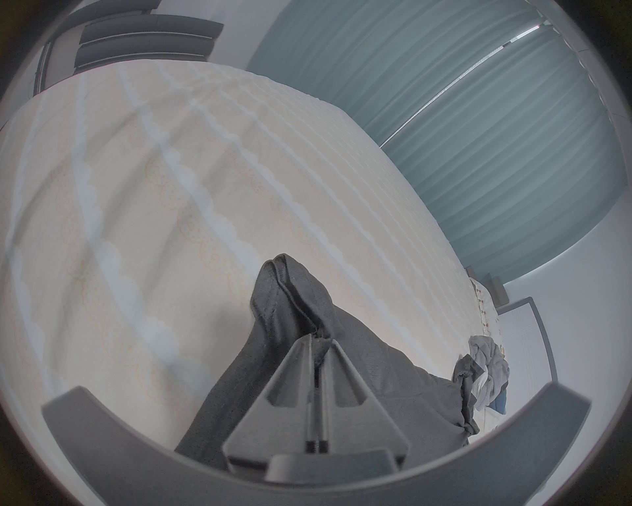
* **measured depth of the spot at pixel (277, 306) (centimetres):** 11.0
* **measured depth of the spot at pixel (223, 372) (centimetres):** 7.5
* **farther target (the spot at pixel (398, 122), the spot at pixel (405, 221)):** spot at pixel (398, 122)
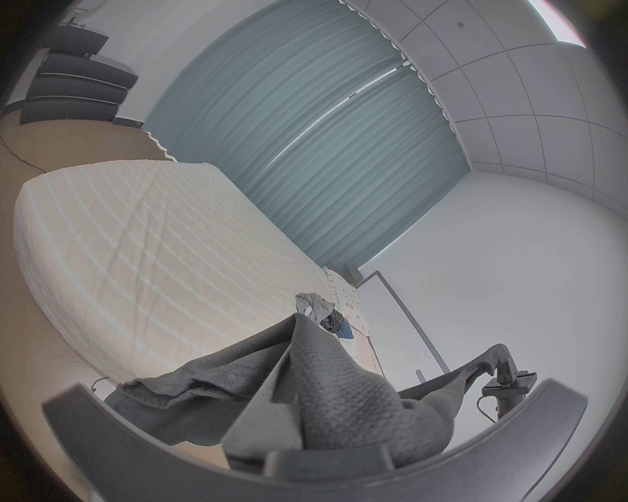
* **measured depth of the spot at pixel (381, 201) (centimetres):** 188.1
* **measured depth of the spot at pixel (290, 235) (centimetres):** 197.5
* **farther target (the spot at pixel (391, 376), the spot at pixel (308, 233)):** spot at pixel (308, 233)
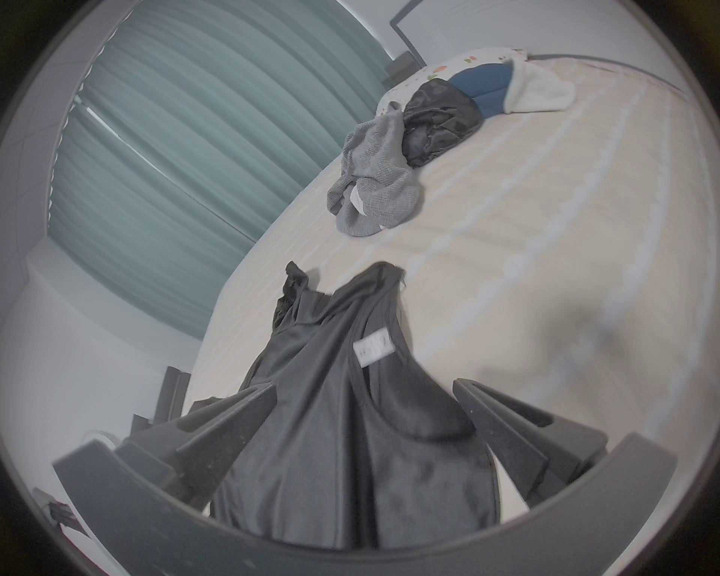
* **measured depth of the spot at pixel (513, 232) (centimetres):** 13.8
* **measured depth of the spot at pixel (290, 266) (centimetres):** 30.0
